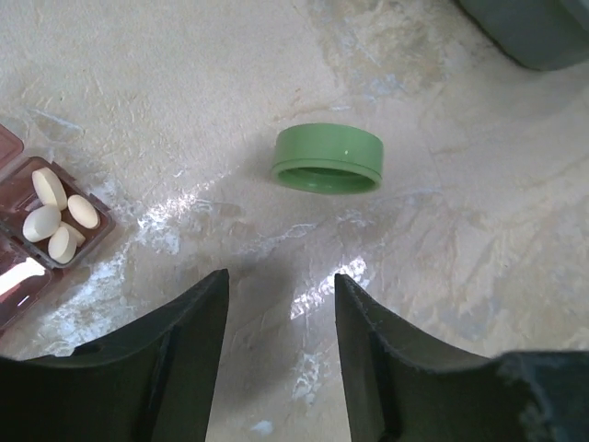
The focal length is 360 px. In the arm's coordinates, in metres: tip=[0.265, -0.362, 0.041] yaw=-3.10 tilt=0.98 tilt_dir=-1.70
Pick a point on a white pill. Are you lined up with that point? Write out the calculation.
White pill: at (41, 223)
Spot straight below the gripper: (268, 280)
Error right in the image ≈ -0.091 m
Error up in the image ≈ 0.023 m
Image right, in the arm's axes = (cos(yaw), sin(yaw)) = (cos(-3.10), sin(-3.10)) = (-0.999, -0.042)
Image up, in the arm's axes = (-sin(yaw), cos(yaw)) = (0.042, -0.999)
Move = error right · image right + error up · image up = -0.091 · (-0.999, -0.042) + 0.023 · (0.042, -0.999) = (0.092, -0.019) m
Goal = tip + move = (0.265, -0.362) + (0.092, -0.019) = (0.357, -0.381) m
Distance to move = √(0.092² + (-0.019)²) = 0.094 m
Lined up (within 0.02 m)? 0.094 ≥ 0.02, so no
